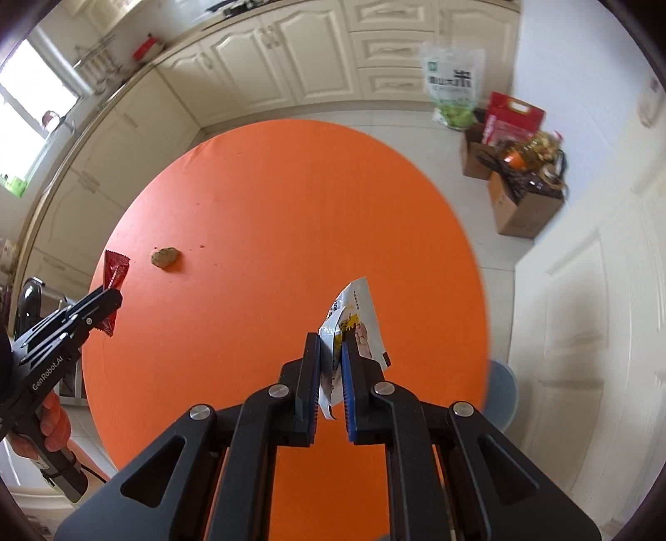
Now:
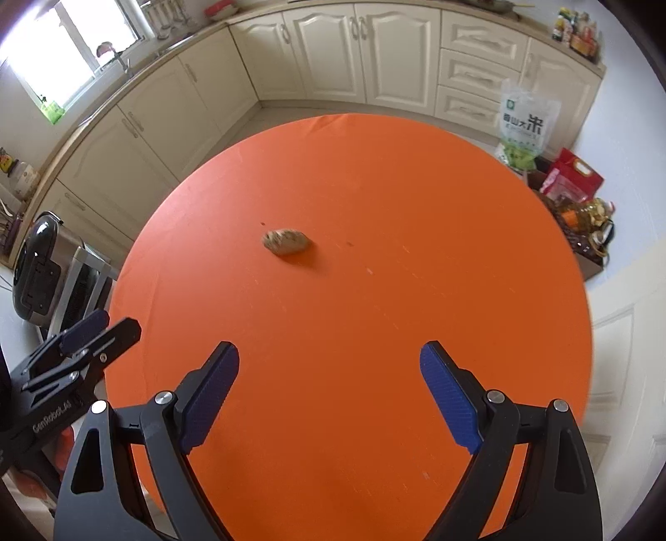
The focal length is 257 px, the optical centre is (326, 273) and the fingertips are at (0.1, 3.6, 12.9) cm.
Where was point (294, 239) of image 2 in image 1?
[166, 254]
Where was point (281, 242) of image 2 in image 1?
[158, 258]
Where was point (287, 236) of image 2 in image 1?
[162, 252]
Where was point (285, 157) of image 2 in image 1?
[170, 190]
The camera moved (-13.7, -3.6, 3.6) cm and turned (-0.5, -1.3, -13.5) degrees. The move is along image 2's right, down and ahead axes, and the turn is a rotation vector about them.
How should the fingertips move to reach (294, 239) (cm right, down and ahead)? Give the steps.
Same point in image 1: (166, 254)
Lens distortion: too large to triangulate
Estimated depth ≈ 21.6 cm
Right of the camera = (x - centre x) * depth / focal length = (294 - 326) * 21.6 / 257 = -2.7 cm
Down from the camera = (y - centre y) * depth / focal length = (239 - 273) * 21.6 / 257 = -2.9 cm
From the fingertips = (right, down, depth) - fingertips = (-2.7, -2.9, 21.6) - (0.1, 3.6, 12.9) = (-2.8, -6.5, 8.7) cm
Between the fingers? no
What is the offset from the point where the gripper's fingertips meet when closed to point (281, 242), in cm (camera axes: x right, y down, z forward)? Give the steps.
Same point in image 1: (158, 258)
Lens distortion: too large to triangulate
Estimated depth ≈ 21.5 cm
Right of the camera = (x - centre x) * depth / focal length = (281 - 326) * 21.5 / 257 = -3.8 cm
Down from the camera = (y - centre y) * depth / focal length = (242 - 273) * 21.5 / 257 = -2.6 cm
From the fingertips = (right, down, depth) - fingertips = (-3.8, -2.6, 21.5) - (0.1, 3.6, 12.9) = (-3.9, -6.2, 8.6) cm
Between the fingers? no
